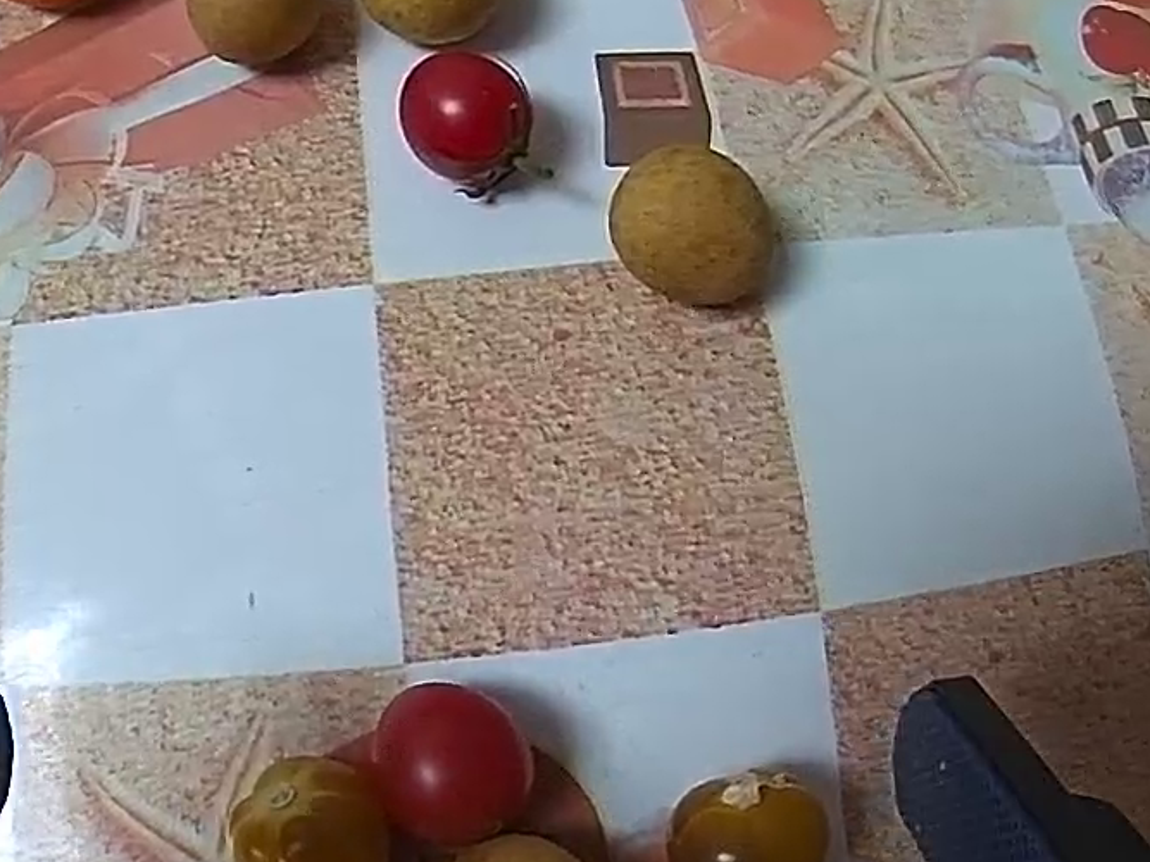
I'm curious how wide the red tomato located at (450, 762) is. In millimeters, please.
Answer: About 21 mm.
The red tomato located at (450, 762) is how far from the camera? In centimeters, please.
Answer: It's roughly 13.5 cm from the lens.
